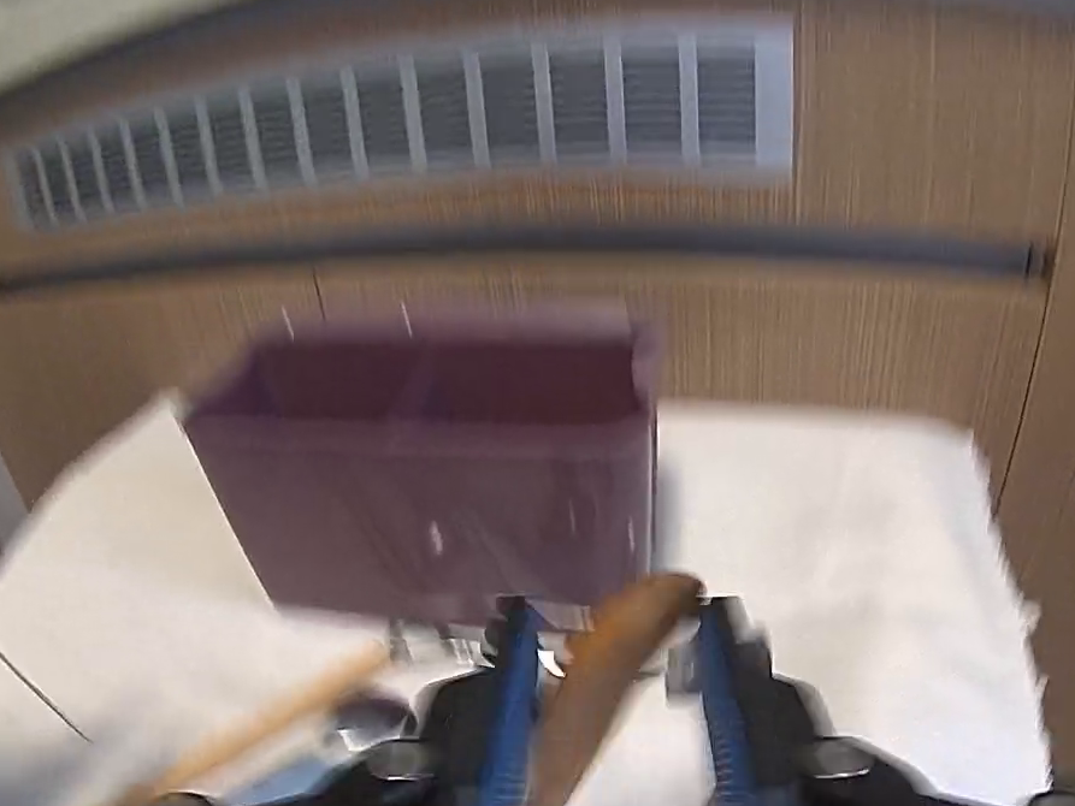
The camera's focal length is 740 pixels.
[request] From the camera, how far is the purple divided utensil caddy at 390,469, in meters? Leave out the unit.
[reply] 0.257
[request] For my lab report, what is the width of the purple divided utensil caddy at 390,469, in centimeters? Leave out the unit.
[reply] 13.0
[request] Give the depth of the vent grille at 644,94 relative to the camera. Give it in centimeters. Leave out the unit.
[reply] 35.2
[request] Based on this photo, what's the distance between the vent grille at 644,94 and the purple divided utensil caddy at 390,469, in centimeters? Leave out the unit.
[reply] 22.9
